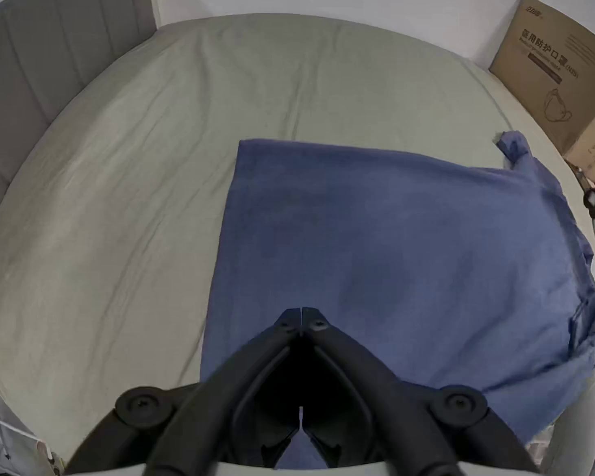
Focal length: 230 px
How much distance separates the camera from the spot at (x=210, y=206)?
Around 212 millimeters.
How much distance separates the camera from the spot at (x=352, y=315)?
Around 178 millimeters.
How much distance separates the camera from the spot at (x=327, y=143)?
Around 258 millimeters.
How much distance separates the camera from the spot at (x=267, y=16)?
Around 543 millimeters.
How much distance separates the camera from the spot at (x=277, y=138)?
Around 256 millimeters.
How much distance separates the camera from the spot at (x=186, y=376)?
Around 149 millimeters.
